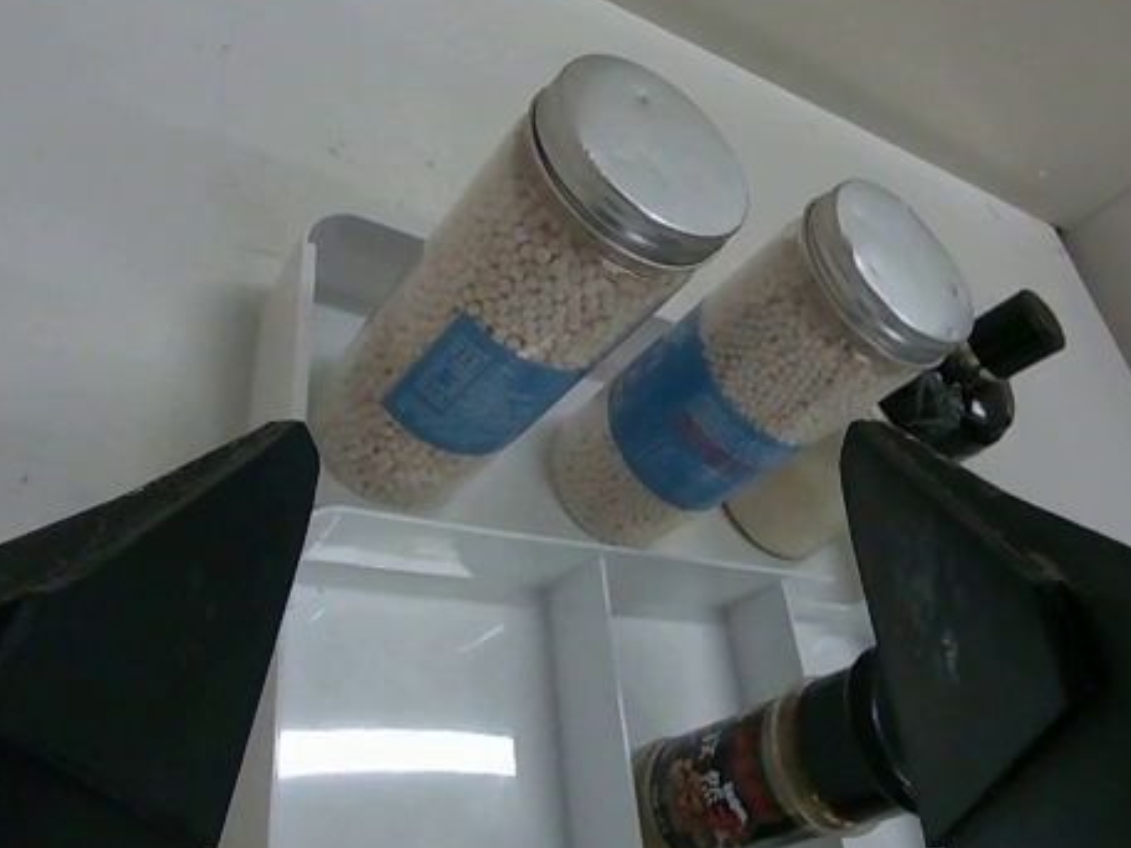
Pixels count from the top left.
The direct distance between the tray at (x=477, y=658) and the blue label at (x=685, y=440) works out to 9.3 centimeters.
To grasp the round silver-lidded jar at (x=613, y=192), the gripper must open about 5.4 centimeters.
